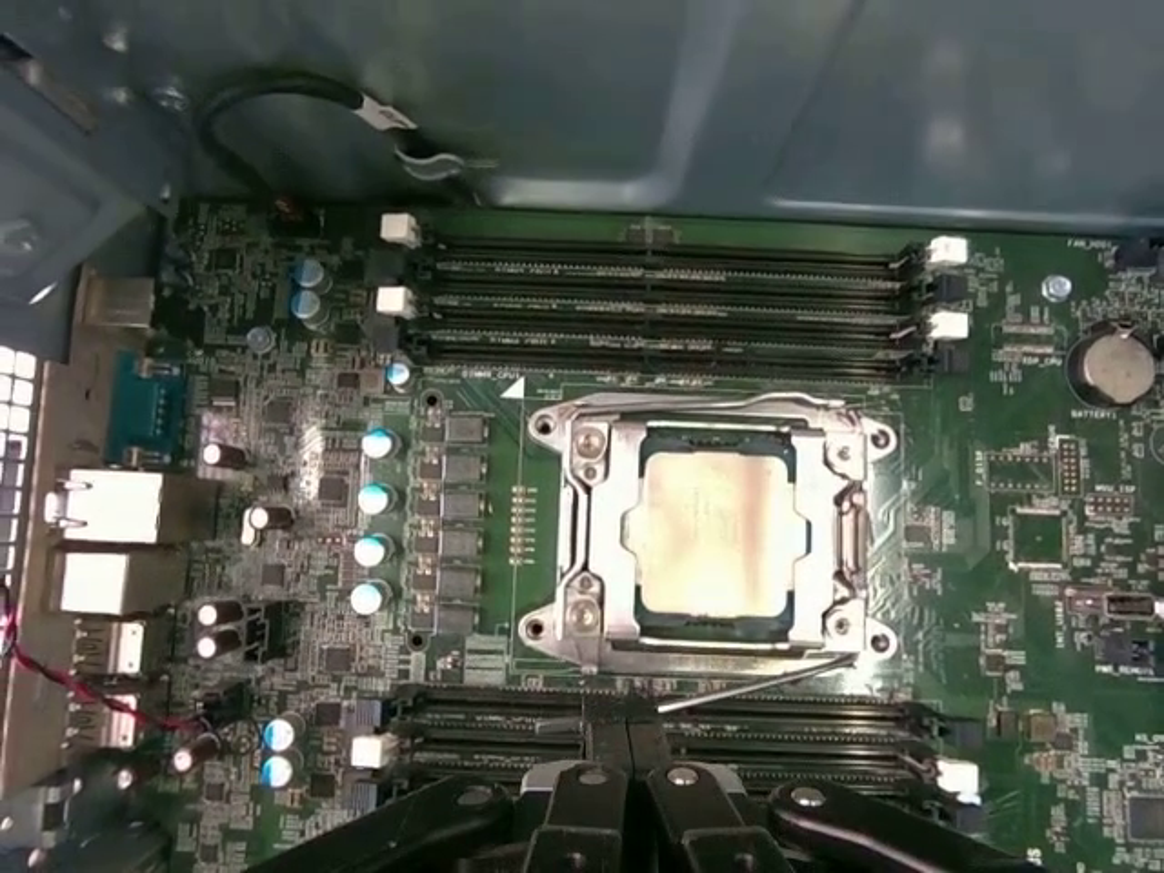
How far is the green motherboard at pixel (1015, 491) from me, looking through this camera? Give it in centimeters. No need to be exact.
Around 20 cm.
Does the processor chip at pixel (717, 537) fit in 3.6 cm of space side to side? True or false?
False.
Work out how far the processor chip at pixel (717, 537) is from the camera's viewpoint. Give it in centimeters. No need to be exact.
Around 19 cm.
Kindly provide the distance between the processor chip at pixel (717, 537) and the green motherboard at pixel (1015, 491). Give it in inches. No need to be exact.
Around 3 in.
